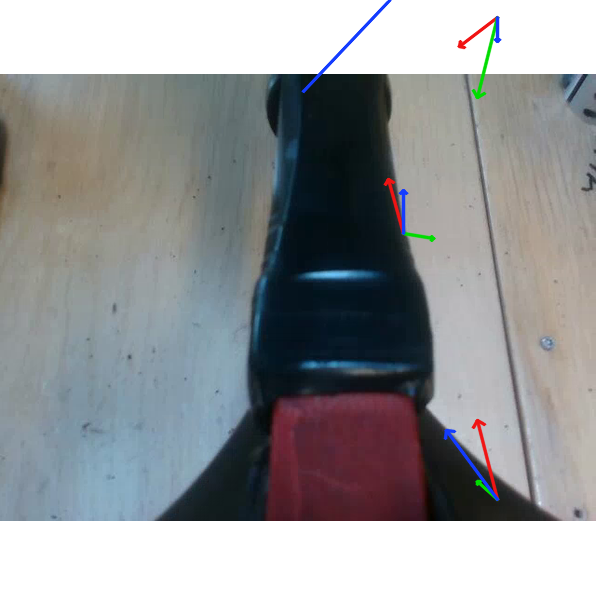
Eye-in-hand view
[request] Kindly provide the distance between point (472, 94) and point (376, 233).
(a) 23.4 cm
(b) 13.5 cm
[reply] a
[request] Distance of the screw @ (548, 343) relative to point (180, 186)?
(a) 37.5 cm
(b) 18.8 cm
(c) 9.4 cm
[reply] b
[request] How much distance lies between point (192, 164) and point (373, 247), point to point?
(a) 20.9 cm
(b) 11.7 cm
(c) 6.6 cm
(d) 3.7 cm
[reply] a
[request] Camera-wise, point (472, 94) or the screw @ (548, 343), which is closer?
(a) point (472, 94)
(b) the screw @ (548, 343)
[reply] b
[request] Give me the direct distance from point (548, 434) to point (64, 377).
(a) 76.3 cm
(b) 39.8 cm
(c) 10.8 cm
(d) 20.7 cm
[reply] d
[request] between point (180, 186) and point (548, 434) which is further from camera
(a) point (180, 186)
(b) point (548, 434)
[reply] a
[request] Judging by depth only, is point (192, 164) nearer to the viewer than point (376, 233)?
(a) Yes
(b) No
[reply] b
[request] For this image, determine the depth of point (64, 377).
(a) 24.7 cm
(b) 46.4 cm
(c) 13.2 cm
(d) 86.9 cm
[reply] a
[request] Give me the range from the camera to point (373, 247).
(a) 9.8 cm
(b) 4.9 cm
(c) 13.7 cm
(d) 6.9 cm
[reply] a
